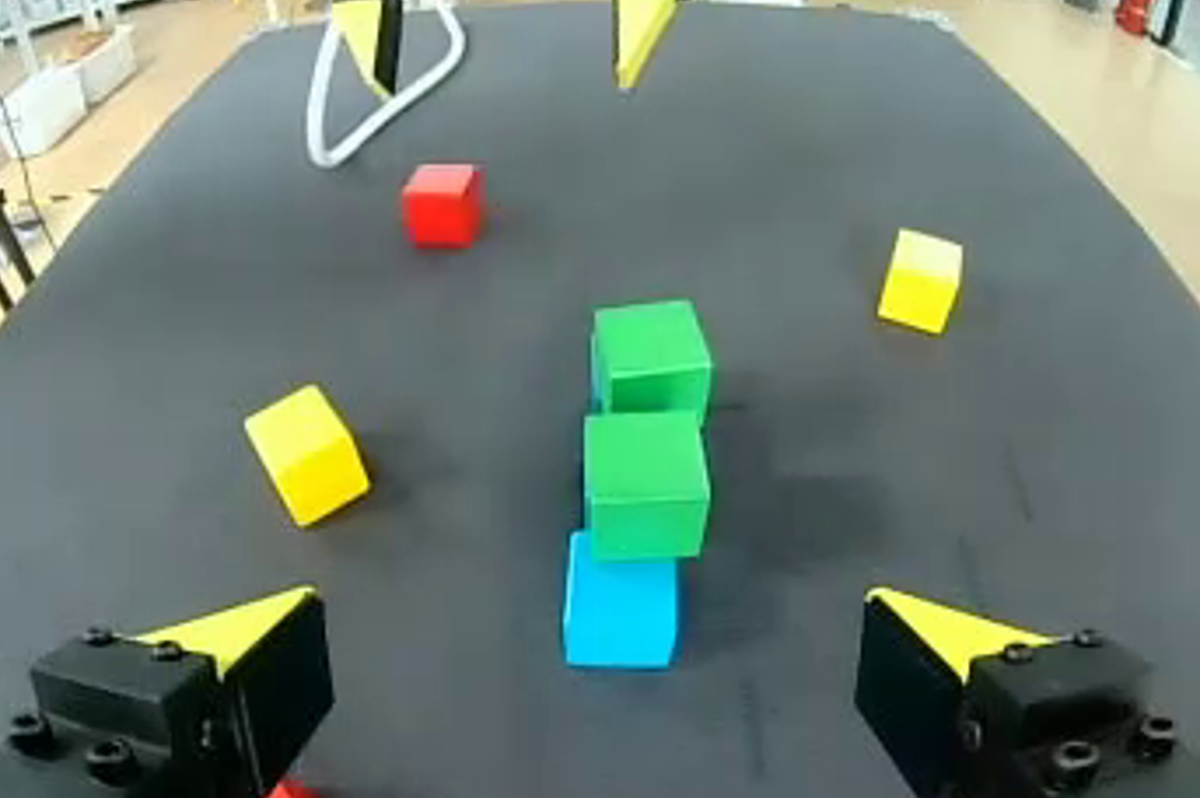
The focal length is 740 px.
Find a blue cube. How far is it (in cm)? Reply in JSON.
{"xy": [617, 628], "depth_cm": 18.7}
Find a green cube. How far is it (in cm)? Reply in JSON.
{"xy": [641, 456], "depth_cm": 18.6}
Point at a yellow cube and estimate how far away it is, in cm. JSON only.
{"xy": [299, 435], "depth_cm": 22.6}
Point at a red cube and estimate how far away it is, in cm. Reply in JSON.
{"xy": [446, 190], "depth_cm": 33.8}
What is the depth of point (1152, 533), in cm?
22.5
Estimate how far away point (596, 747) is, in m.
0.183
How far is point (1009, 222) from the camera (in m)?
0.377
